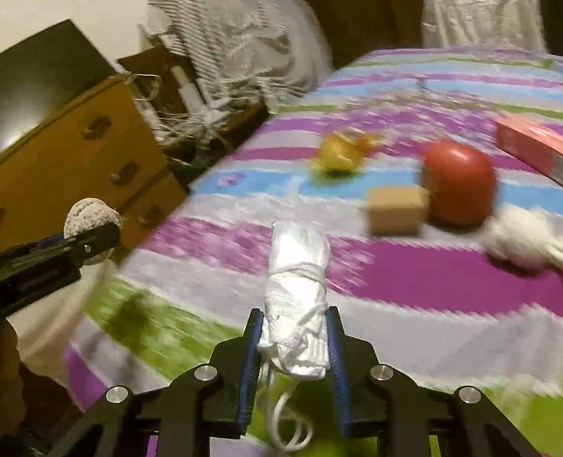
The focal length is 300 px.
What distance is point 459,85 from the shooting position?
487mm

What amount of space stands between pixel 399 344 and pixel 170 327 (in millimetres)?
171

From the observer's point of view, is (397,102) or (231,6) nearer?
(397,102)

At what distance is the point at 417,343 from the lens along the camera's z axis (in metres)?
0.147

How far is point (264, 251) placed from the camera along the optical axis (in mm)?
259

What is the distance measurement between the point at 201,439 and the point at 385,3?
2.694 metres

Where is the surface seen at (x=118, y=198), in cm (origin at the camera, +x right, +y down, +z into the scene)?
(-52.8, -10.1, 85.7)

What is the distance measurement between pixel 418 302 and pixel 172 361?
174 millimetres

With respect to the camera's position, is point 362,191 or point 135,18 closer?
point 362,191

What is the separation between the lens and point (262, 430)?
0.133 m

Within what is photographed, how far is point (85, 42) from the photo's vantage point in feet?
2.939

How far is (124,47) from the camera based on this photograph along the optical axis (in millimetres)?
1138

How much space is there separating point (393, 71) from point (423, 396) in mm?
833

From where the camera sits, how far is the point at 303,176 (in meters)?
0.353

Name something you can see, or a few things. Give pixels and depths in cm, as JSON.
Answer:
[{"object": "white rag", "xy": [530, 243], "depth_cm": 14.1}, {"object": "wooden dresser", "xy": [67, 163], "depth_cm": 70.5}, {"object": "tan block", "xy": [395, 209], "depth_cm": 21.7}, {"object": "yellow wrapper", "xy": [339, 151], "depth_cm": 32.1}, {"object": "pink box", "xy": [537, 148], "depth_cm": 22.9}]

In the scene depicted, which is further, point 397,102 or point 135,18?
point 135,18

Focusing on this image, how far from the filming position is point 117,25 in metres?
1.078

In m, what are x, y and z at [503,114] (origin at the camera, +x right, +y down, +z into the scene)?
(0.350, -0.188, 0.348)
